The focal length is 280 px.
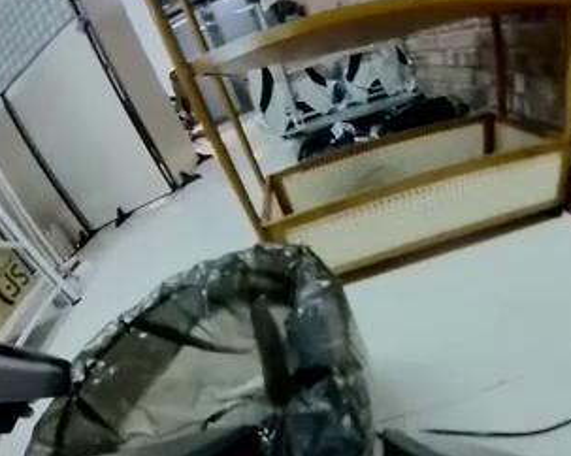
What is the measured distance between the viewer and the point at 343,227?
1.642ft

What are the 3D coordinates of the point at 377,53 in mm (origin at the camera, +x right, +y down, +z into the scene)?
(371, -764, 1147)

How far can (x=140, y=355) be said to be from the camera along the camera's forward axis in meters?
0.194

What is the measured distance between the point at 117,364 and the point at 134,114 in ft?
6.569

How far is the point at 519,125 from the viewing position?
57.2 centimetres

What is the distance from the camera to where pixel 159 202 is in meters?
2.028

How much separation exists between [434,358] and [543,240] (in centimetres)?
37.5

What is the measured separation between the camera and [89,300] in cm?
110.1

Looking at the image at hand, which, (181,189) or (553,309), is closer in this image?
(553,309)

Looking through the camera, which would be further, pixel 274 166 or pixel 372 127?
pixel 274 166

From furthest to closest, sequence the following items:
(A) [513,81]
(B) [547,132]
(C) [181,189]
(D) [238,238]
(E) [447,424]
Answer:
(C) [181,189] → (D) [238,238] → (A) [513,81] → (B) [547,132] → (E) [447,424]

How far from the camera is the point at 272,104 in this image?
124.8 cm

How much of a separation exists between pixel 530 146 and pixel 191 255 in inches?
39.62

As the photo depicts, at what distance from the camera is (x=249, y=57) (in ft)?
1.380

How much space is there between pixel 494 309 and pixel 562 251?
0.739ft

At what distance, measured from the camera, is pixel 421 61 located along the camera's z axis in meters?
1.079

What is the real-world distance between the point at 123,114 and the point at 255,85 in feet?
3.422

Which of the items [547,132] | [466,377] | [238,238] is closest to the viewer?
[466,377]

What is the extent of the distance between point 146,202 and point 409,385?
2146mm

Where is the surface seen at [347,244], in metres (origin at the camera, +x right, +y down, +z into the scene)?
(0.114, 0.027, 0.516)

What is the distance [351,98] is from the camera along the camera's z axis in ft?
4.099

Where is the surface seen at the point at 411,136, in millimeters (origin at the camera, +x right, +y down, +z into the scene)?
(317, -246, 702)

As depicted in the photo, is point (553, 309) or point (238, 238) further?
point (238, 238)
